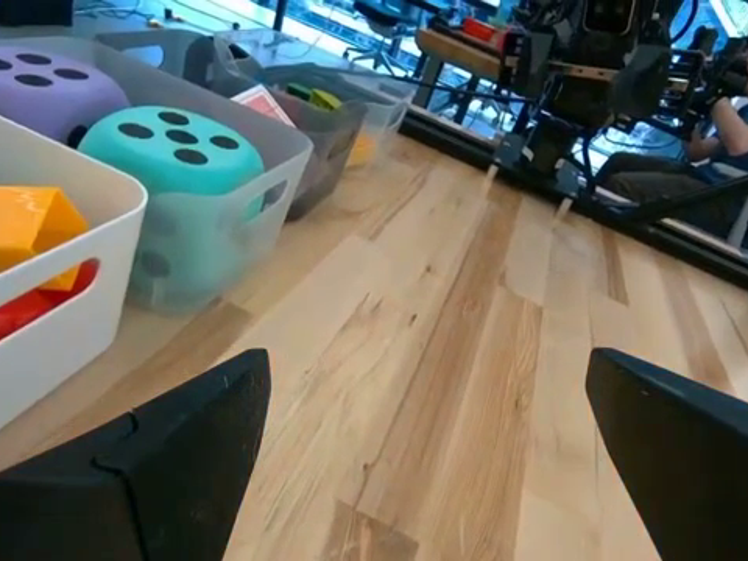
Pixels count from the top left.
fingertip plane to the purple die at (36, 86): 18.6 cm
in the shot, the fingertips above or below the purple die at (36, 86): below
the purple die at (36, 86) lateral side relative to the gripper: left
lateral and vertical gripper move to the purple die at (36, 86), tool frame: left 19.8 cm / up 6.4 cm
